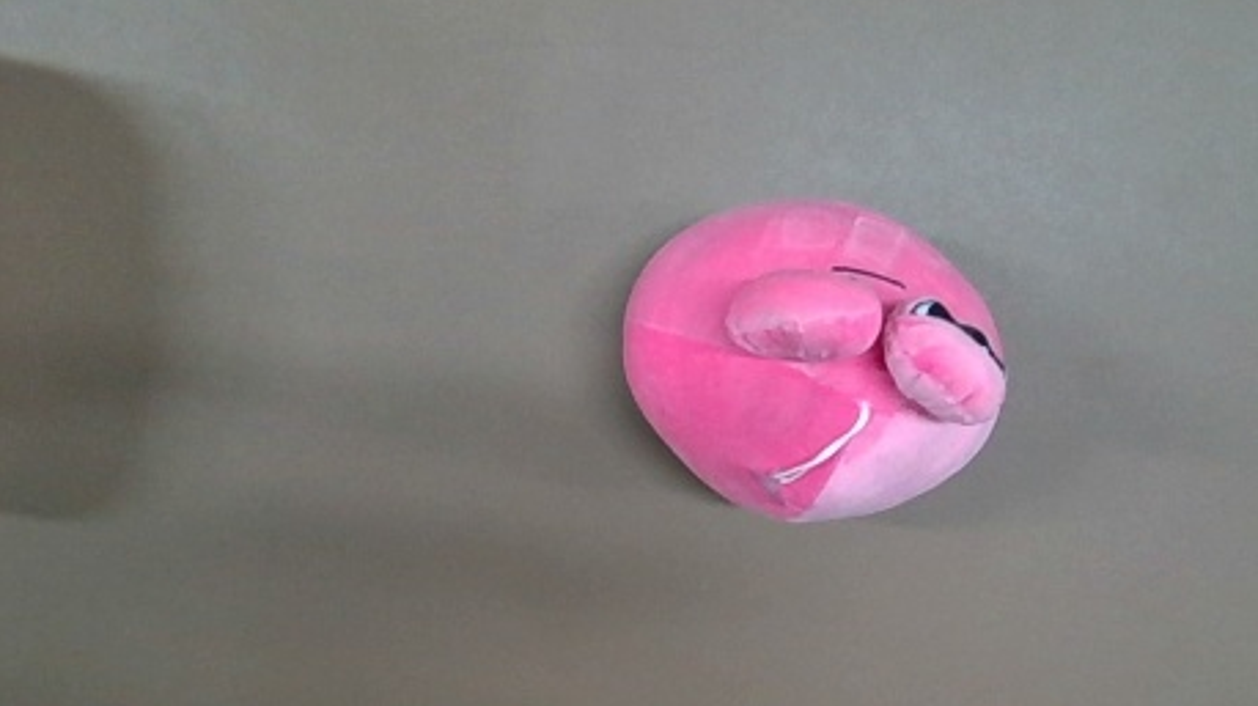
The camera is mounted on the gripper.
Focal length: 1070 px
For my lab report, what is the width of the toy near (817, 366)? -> The toy near (817, 366): about 16.9 cm.
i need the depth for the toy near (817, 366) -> 44.7 cm from the camera.
